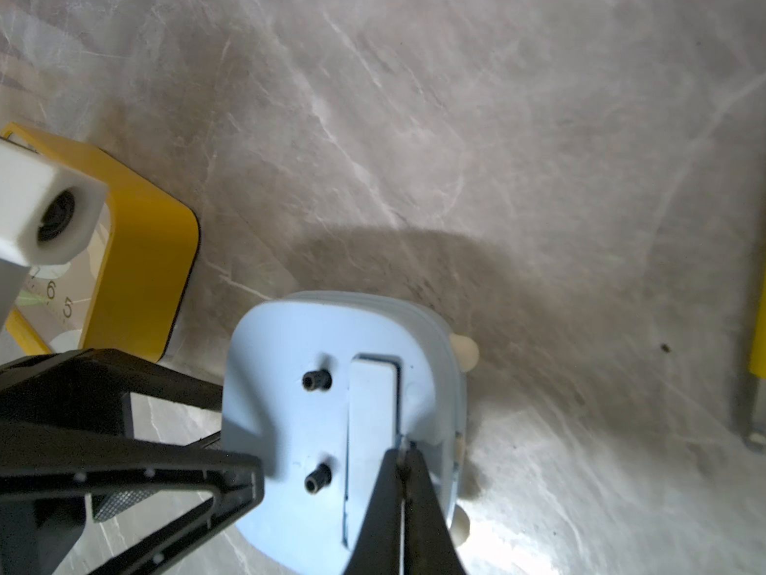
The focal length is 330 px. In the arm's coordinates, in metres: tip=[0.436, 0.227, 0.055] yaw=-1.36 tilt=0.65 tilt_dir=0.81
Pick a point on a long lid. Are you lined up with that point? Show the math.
Long lid: at (372, 420)
Spot straight below the gripper: (443, 419)
Gap right in the image ~ -0.009 m
Gap up in the image ~ 0.011 m
Image right, in the arm's axes = (cos(yaw), sin(yaw)) = (cos(-1.36), sin(-1.36)) = (0.209, -0.978)
Image up, in the arm's axes = (-sin(yaw), cos(yaw)) = (0.978, 0.209)
Move = gap right * image right + gap up * image up = -0.009 * (0.209, -0.978) + 0.011 * (0.978, 0.209) = (0.009, 0.011) m
Goal = tip + move = (0.436, 0.227) + (0.009, 0.011) = (0.445, 0.238) m
Distance to move = sqrt(0.009**2 + 0.011**2) = 0.014 m
Lined up (within 0.02 m)? 0.014 < 0.02, so yes
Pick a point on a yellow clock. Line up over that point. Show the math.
Yellow clock: at (134, 241)
Spot straight below the gripper: (443, 419)
Gap right in the image ~ -0.148 m
Gap up in the image ~ 0.072 m
Image right, in the arm's axes = (cos(yaw), sin(yaw)) = (cos(-1.36), sin(-1.36)) = (0.209, -0.978)
Image up, in the arm's axes = (-sin(yaw), cos(yaw)) = (0.978, 0.209)
Move = gap right * image right + gap up * image up = -0.148 * (0.209, -0.978) + 0.072 * (0.978, 0.209) = (0.039, 0.160) m
Goal = tip + move = (0.436, 0.227) + (0.039, 0.160) = (0.475, 0.387) m
Distance to move = sqrt(0.039**2 + 0.160**2) = 0.165 m
Lined up before the move (within 0.02 m)? 0.165 >= 0.02, so no
